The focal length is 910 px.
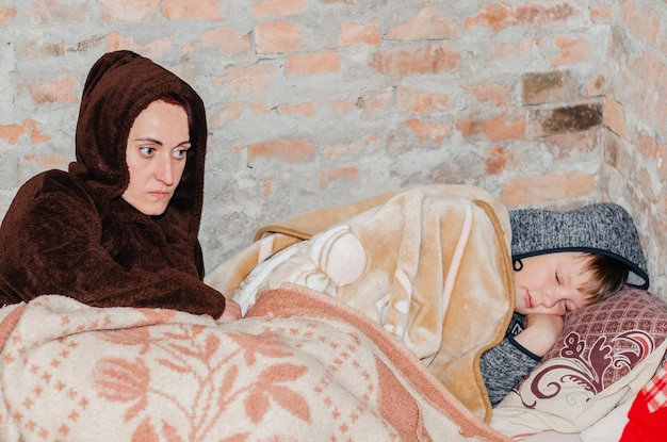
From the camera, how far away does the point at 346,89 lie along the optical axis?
8.32 ft

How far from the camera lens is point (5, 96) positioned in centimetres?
231

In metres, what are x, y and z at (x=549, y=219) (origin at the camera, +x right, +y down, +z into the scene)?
(0.59, 0.00, 2.50)

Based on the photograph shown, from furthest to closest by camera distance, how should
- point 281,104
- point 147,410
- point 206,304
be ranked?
point 281,104 > point 206,304 > point 147,410

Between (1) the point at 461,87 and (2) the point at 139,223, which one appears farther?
(1) the point at 461,87

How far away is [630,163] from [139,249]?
1.40 metres

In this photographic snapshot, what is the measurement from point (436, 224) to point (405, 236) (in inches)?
3.5

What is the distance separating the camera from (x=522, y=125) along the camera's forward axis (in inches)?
106

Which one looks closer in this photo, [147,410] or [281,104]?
[147,410]

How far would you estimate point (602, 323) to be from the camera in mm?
2354

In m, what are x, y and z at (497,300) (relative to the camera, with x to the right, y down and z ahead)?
(0.42, 0.21, 2.33)

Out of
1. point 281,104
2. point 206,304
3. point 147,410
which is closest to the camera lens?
point 147,410

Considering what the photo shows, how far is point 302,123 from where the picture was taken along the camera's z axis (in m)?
2.54

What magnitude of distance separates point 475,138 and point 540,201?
32 cm

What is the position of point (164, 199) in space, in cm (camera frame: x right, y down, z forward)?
(-41, -5, 219)

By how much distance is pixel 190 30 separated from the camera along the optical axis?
7.76 feet

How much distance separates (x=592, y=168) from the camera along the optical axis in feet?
9.20

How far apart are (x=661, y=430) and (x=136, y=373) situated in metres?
1.21

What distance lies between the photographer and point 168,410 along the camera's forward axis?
5.73 ft

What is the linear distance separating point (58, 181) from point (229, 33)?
2.12 feet

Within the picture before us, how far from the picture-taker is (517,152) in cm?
273

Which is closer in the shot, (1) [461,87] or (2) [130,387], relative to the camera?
(2) [130,387]

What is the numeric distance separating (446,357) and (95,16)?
1.25m
